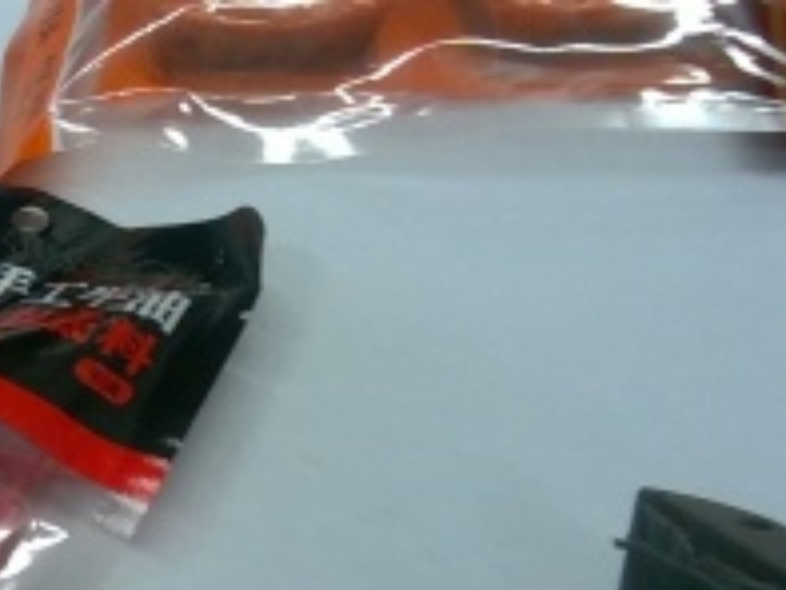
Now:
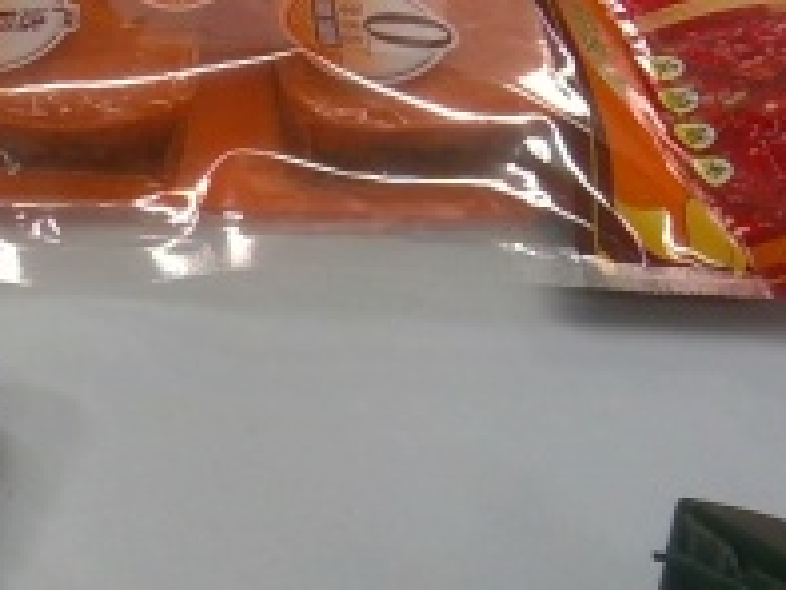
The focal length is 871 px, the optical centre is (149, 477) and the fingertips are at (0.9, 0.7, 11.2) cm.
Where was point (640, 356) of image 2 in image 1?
out of view
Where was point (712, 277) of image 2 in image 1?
out of view
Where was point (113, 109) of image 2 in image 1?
[322, 10]
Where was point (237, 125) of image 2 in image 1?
[429, 20]
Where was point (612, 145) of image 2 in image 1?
out of view
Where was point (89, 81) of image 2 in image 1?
out of view
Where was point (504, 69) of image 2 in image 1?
out of view
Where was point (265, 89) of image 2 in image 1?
out of view
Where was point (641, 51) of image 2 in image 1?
out of view
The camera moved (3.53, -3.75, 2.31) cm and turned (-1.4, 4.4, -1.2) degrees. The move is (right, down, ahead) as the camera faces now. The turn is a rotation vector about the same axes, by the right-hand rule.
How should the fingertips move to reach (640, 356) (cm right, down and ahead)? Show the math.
In image 1: out of view, so can't triangulate
Estimated depth: about 16.5 cm
Right of the camera = (x - centre x) * depth / focal length = (640 - 149) * 16.5 / 871 = 9.3 cm
Down from the camera = (y - centre y) * depth / focal length = (356 - 477) * 16.5 / 871 = -2.3 cm
Offset = (right, down, depth) - fingertips = (9.3, -2.3, 16.5) - (0.9, 0.7, 11.2) = (8.4, -3.0, 5.3) cm
Is that point where the fingertips would close? no
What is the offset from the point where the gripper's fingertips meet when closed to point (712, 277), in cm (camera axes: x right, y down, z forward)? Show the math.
In image 1: out of view, so can't triangulate
Estimated depth: about 16.4 cm
Right of the camera = (x - centre x) * depth / focal length = (712 - 149) * 16.4 / 871 = 10.6 cm
Down from the camera = (y - centre y) * depth / focal length = (277 - 477) * 16.4 / 871 = -3.8 cm
Offset = (right, down, depth) - fingertips = (10.6, -3.8, 16.4) - (0.9, 0.7, 11.2) = (9.7, -4.5, 5.2) cm
Is that point where the fingertips would close? no
